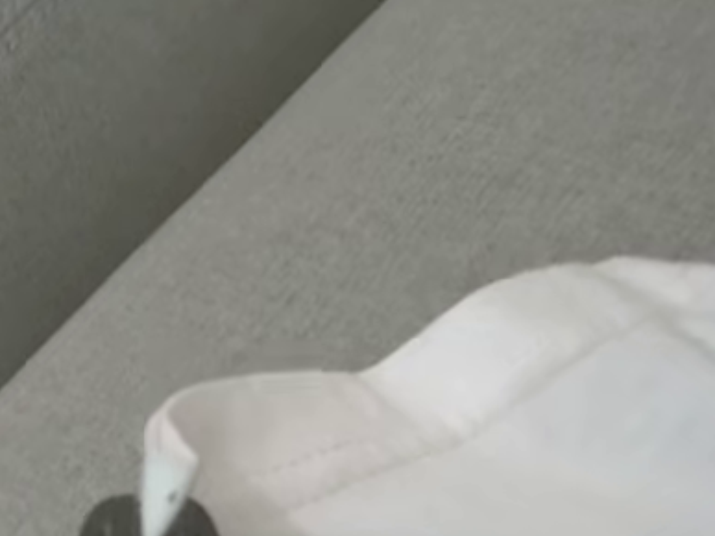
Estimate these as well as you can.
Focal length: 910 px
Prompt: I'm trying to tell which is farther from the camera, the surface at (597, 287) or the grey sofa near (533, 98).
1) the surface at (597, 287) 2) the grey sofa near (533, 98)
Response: 2

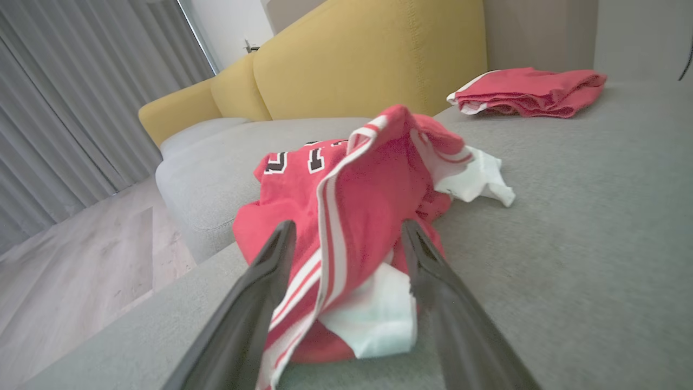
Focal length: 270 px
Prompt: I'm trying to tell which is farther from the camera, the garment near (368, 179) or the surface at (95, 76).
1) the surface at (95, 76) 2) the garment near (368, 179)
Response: 1

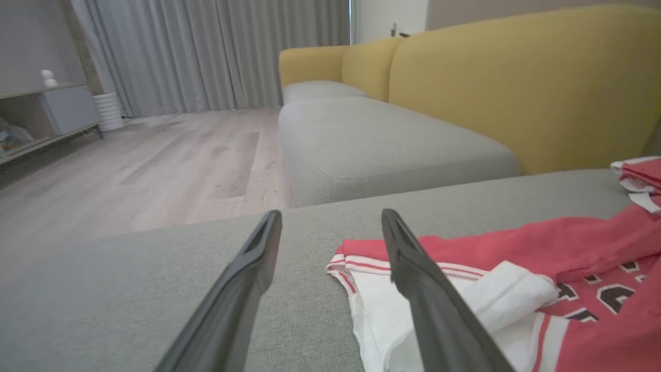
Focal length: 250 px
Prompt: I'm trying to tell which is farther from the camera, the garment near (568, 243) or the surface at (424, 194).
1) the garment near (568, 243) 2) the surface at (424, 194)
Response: 2

